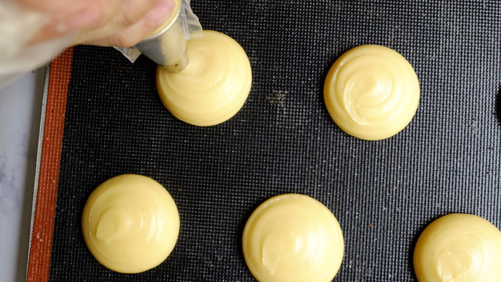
Depth to the spot at pixel x=438, y=204, please. 11.4 in
Can you tell how far the pale yellow dough at x=130, y=223 is from the camera? 10.9 in
What depth does the camera see the spot at pixel x=336, y=58 at? 11.6 in
